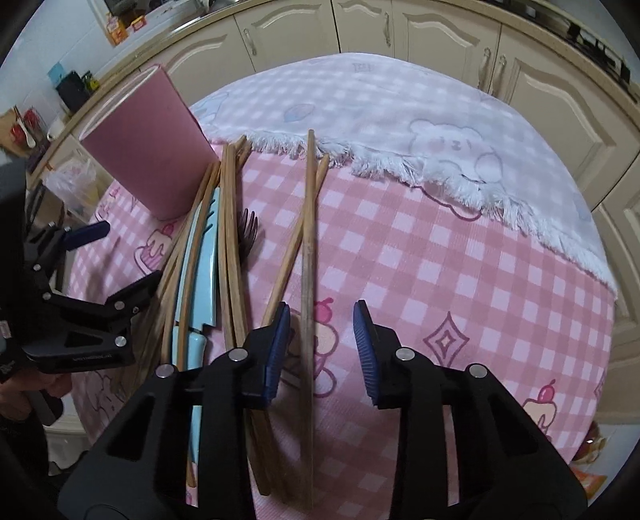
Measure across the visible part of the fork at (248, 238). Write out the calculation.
Real span ≈ 3.2 cm
Opposite edges: (248, 209), (248, 257)
Span in pixels = 257 - 209 = 48 px
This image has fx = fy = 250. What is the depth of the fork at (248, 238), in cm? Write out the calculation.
Distance = focal length * real span / span in pixels = 250 * 3.2 / 48 = 16.7 cm
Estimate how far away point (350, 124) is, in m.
0.19
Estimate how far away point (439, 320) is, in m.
0.12
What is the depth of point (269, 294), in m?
0.14
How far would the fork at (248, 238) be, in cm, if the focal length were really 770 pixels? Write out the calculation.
Distance = focal length * real span / span in pixels = 770 * 3.2 / 48 = 51.3 cm
